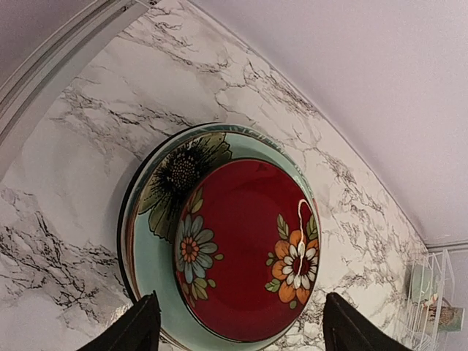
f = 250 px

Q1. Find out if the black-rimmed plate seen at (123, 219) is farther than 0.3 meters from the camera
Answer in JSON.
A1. {"result": false}

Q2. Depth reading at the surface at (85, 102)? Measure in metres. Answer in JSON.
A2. {"result_m": 0.183}

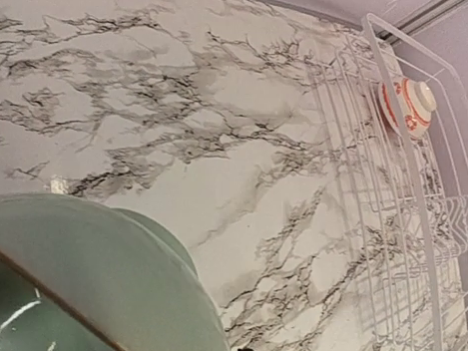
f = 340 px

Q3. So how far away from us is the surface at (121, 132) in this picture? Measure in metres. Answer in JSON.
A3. {"result_m": 0.276}

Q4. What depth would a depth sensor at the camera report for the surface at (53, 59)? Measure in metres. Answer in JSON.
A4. {"result_m": 0.258}

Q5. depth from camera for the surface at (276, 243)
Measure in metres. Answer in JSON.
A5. {"result_m": 0.329}

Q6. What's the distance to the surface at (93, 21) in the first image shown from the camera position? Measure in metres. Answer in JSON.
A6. {"result_m": 0.203}

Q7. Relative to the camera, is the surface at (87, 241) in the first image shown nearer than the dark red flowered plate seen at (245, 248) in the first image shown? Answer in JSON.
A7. {"result": true}

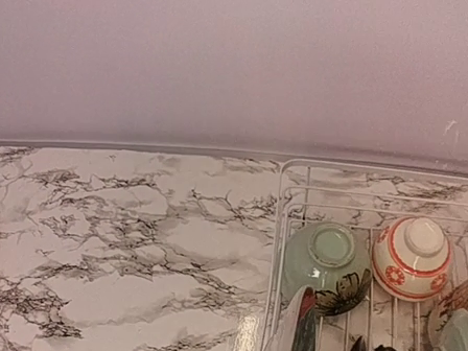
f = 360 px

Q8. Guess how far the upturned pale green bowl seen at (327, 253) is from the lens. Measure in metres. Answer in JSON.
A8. {"result_m": 0.368}

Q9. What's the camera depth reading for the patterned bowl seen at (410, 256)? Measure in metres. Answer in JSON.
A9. {"result_m": 0.367}

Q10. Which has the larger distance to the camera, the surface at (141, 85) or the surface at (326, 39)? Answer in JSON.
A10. {"result": "surface at (141, 85)"}

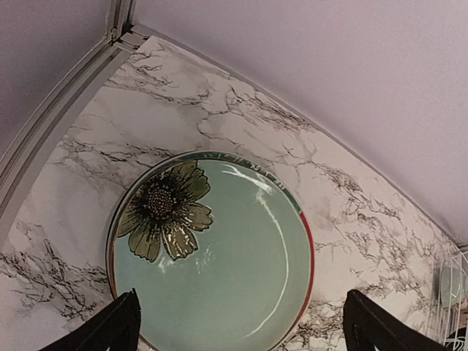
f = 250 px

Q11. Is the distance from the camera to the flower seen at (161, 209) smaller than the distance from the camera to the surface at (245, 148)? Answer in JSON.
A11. {"result": true}

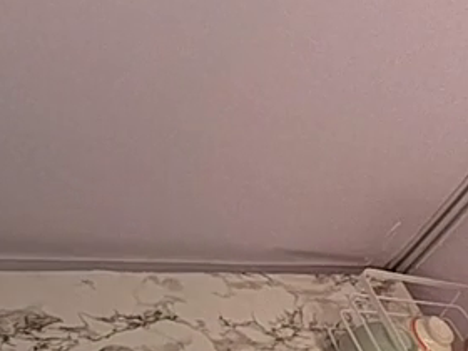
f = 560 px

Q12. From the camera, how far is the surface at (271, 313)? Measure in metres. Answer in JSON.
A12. {"result_m": 0.714}

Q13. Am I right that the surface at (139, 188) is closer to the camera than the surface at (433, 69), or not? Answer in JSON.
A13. {"result": true}

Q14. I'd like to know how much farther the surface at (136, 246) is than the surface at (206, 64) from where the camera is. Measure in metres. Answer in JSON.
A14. {"result_m": 0.123}

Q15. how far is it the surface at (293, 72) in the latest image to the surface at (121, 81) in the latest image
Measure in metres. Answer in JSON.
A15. {"result_m": 0.189}

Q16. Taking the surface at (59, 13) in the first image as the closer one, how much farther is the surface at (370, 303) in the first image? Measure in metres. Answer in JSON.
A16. {"result_m": 0.220}

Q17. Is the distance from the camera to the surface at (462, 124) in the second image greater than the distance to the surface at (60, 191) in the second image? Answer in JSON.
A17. {"result": true}

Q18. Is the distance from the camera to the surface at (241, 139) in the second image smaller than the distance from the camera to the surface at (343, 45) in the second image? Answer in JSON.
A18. {"result": true}

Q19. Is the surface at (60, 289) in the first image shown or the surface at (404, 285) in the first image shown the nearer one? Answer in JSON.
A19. {"result": "surface at (60, 289) in the first image shown"}

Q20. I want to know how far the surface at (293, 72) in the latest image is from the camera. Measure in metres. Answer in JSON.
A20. {"result_m": 0.589}

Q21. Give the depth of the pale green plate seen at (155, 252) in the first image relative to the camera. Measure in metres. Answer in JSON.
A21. {"result_m": 0.159}

